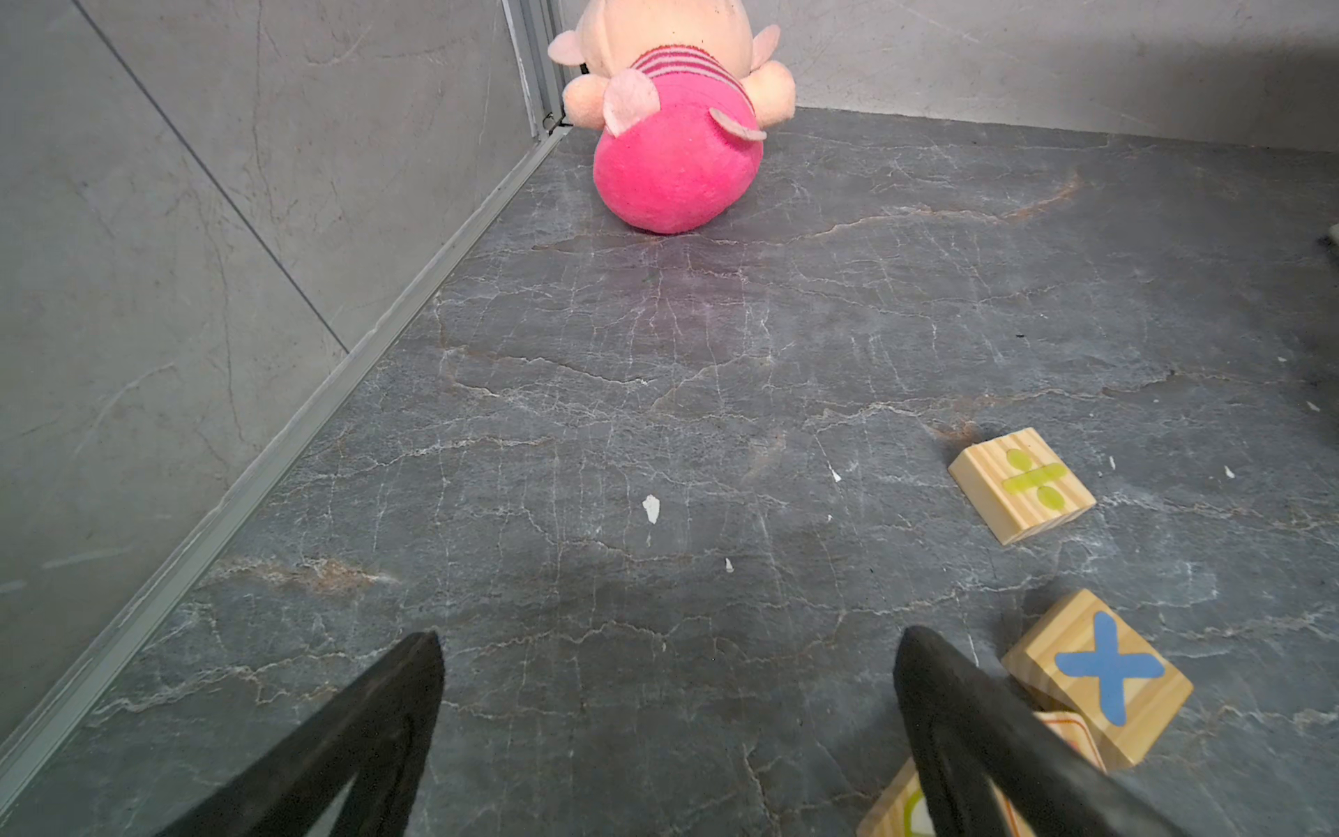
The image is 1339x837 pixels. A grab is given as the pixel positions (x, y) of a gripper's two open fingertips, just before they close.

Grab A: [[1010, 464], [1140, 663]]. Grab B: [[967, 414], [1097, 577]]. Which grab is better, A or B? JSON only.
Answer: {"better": "B", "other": "finger_hits_object"}

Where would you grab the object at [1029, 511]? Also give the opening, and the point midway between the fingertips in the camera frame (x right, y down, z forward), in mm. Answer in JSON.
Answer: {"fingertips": [[918, 528], [1082, 442]], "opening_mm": 79, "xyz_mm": [123, 29, 171]}

